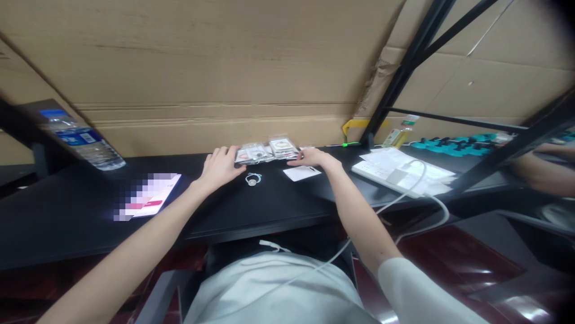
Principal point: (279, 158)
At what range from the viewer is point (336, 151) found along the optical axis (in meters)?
0.63

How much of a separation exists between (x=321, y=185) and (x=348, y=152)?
298 millimetres

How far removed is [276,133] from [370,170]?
36.9 cm

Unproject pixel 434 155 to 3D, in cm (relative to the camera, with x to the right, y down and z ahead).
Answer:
(71.4, -2.1, 63.8)

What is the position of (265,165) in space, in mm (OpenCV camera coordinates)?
(-53, 29, 486)

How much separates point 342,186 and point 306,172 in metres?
0.16

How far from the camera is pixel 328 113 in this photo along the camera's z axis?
553 mm

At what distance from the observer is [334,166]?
31.2 centimetres

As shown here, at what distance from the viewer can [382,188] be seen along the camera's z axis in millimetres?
401

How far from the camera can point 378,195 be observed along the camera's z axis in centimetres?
37.9

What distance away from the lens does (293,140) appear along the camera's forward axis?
1.923ft

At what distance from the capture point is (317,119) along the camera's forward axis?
0.56m

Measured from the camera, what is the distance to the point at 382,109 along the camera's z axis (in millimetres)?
551

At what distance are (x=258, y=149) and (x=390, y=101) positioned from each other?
0.56 m

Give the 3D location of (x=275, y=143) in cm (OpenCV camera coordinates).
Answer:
(-2.0, -8.1, 54.0)

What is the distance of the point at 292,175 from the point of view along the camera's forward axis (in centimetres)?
43.0

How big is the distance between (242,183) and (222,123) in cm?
29.1

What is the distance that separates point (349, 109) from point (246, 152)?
480 millimetres
